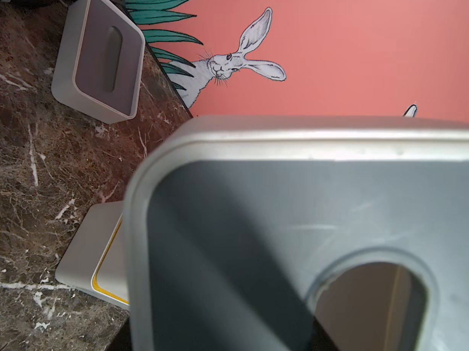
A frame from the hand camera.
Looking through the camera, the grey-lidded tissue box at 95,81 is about 0.412 m away.
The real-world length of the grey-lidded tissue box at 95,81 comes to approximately 0.191 m.
